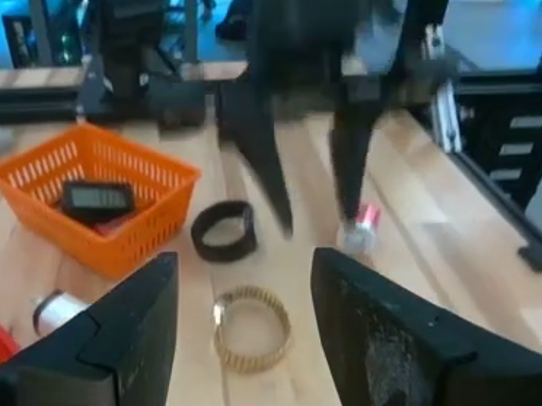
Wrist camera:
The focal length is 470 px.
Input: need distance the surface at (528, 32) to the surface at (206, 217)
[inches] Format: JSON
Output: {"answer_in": 143.0}
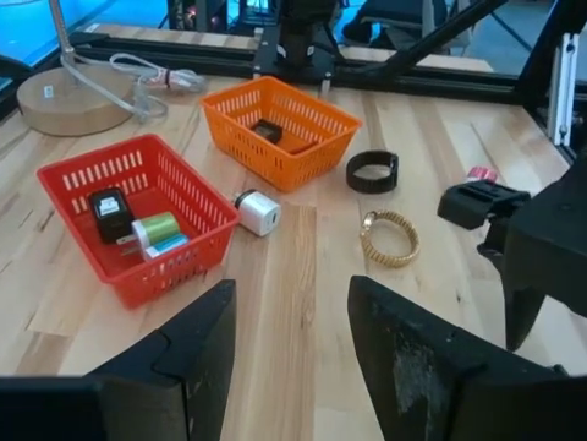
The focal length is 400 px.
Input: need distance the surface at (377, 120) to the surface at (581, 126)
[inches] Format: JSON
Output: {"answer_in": 13.7}
